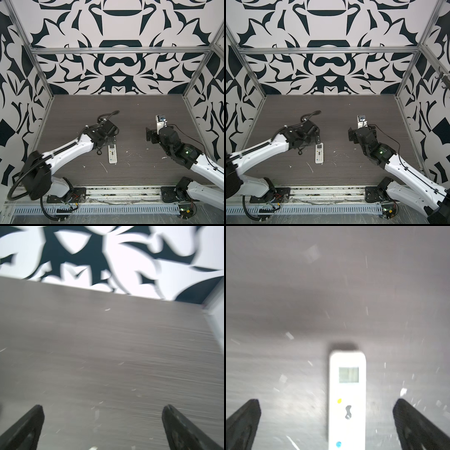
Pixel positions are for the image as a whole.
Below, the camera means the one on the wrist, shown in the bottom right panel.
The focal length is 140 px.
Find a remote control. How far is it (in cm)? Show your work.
Location: (347, 403)
Opposite edges: (328, 403), (365, 404)
Span in the image = √((365 - 328)² + (404 - 403)²) = 37 px
Real span ≈ 5.2 cm
Depth = focal length × real span / span in the image = 140 × 5.2 / 37 = 19.7 cm
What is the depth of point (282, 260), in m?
0.203
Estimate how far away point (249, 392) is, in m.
0.194
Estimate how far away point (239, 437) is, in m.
0.074
